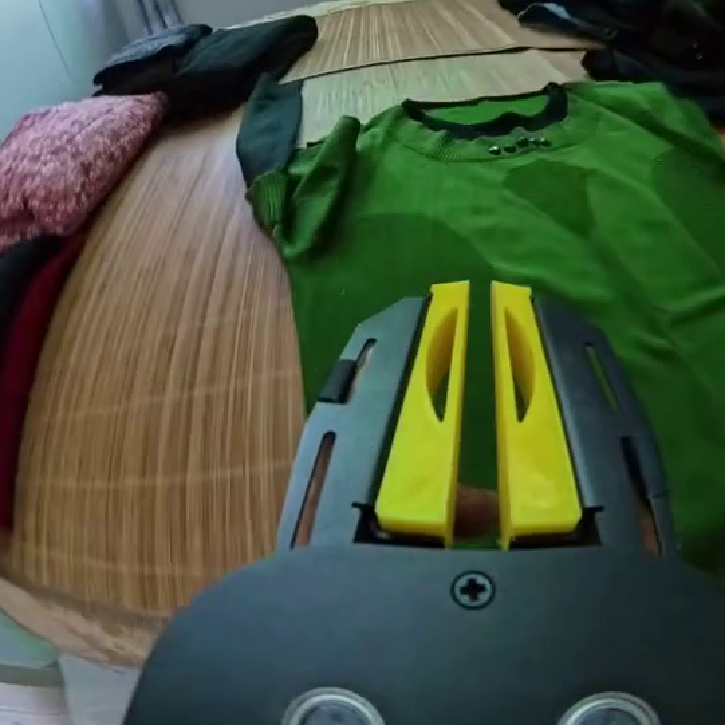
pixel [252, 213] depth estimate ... 46.3cm
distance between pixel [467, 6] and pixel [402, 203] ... 106.8cm
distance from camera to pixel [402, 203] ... 38.2cm
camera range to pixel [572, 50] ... 53.3cm
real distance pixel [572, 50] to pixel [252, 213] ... 74.6cm
